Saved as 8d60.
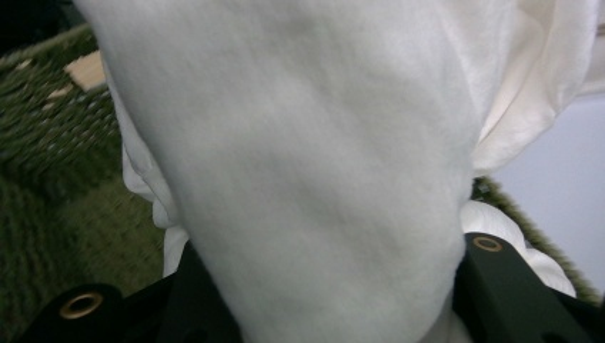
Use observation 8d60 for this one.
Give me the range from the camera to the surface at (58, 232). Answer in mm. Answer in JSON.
{"result_mm": 257}

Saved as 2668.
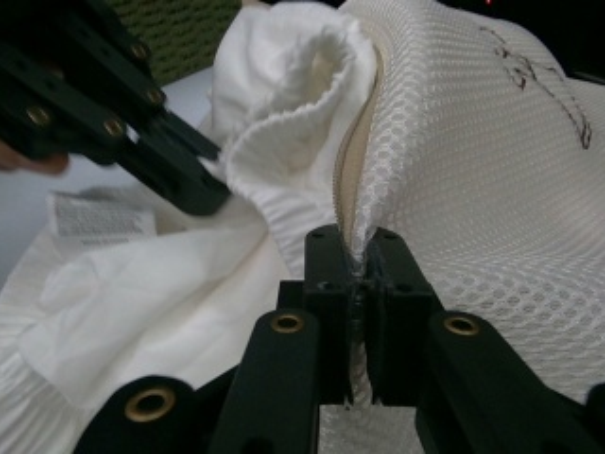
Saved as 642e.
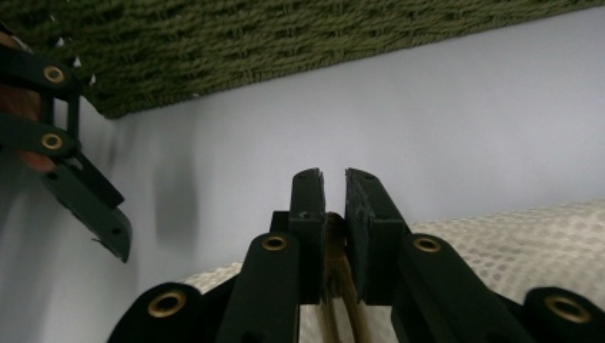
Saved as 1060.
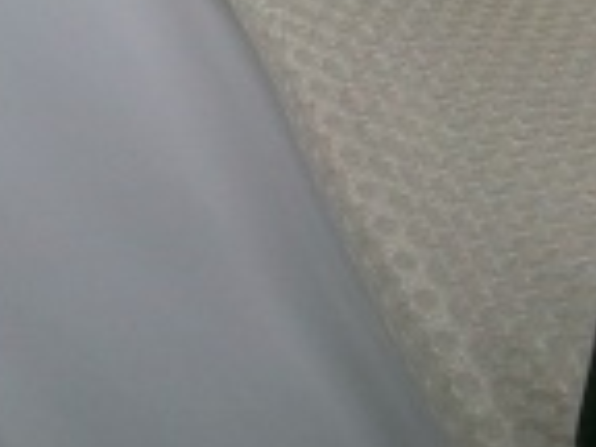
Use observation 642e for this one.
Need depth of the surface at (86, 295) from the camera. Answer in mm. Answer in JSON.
{"result_mm": 137}

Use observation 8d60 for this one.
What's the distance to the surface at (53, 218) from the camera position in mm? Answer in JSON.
{"result_mm": 262}

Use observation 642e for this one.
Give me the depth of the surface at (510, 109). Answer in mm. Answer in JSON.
{"result_mm": 159}

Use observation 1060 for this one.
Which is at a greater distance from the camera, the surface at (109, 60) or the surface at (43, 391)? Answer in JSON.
{"result": "surface at (109, 60)"}

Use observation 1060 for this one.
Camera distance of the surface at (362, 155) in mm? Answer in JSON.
{"result_mm": 126}

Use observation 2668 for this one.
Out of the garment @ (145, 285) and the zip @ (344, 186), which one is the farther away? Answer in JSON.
{"result": "garment"}

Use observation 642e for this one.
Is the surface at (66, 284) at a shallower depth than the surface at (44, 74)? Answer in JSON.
{"result": false}

